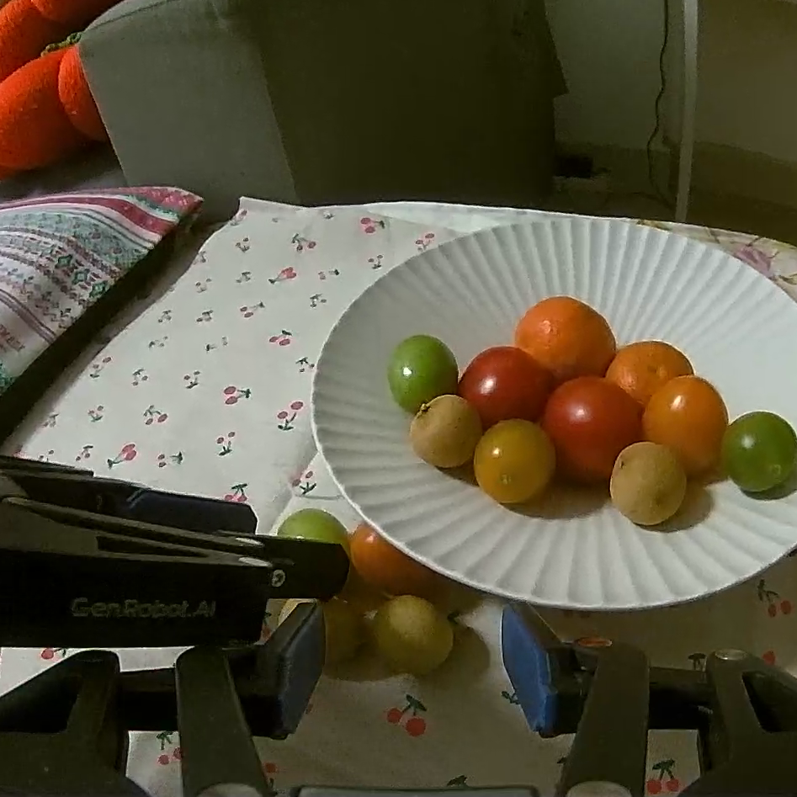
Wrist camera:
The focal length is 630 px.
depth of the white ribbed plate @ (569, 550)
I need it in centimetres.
19.5

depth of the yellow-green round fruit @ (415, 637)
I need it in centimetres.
19.6

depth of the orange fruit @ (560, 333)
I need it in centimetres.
24.1

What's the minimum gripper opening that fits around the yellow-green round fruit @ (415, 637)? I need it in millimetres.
27

